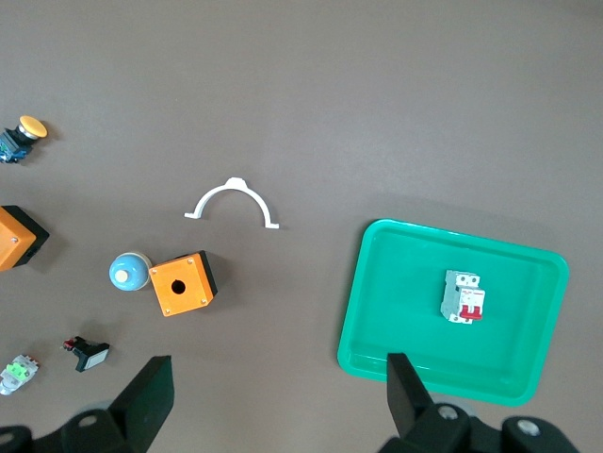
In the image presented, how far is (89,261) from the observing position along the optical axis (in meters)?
0.61

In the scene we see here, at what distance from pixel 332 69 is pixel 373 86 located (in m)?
0.07

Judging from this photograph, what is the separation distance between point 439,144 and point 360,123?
131mm

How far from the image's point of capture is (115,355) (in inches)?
24.90

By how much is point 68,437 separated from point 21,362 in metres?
0.68

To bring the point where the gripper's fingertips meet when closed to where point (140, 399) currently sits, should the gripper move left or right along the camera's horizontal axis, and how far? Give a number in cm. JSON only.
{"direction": "left", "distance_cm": 4.3}

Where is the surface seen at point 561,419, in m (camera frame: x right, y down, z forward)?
(0.448, 0.333, 0.630)

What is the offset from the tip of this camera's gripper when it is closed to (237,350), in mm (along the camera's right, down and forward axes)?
(-103, 151, 463)

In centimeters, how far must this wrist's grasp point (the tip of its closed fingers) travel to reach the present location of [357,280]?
42.9

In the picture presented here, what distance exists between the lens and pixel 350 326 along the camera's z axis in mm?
593

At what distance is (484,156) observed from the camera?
58.1 centimetres

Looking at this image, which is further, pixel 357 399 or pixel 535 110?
pixel 357 399

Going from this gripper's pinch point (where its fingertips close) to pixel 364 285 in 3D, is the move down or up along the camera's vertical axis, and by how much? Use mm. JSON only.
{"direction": "down", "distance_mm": 35}

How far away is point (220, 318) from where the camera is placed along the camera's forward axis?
2.037ft

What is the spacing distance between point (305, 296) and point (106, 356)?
1.198 ft

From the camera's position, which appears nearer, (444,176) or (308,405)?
(444,176)

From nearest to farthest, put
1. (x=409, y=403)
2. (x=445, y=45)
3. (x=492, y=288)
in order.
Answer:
(x=409, y=403) < (x=445, y=45) < (x=492, y=288)

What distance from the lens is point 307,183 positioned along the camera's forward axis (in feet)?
1.94

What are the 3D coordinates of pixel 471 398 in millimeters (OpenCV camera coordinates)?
(292, 297, 629)

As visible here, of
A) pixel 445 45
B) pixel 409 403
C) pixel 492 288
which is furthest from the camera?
pixel 492 288

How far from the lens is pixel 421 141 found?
0.58m

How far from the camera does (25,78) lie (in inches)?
22.87

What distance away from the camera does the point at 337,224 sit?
1.963 ft

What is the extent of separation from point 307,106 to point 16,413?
74.2 centimetres

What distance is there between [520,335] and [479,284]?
11.6 cm

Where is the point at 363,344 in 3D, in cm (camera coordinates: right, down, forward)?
(10.1, 19.9, 61.9)

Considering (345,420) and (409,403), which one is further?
(345,420)
